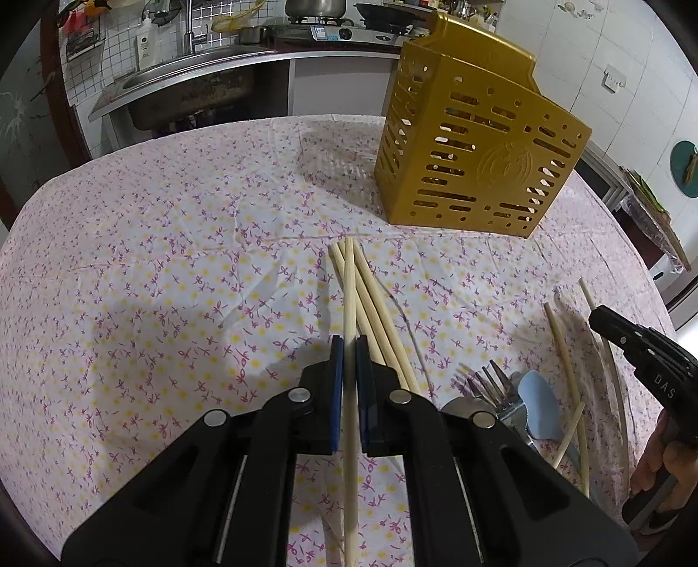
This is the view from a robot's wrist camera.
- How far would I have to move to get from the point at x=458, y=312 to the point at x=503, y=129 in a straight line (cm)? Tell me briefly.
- Best guess: 12.5 cm.
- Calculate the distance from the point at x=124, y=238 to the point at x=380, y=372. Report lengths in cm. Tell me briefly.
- Somewhere around 20.8 cm.
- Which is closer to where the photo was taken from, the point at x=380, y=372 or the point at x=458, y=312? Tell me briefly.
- Looks like the point at x=380, y=372.
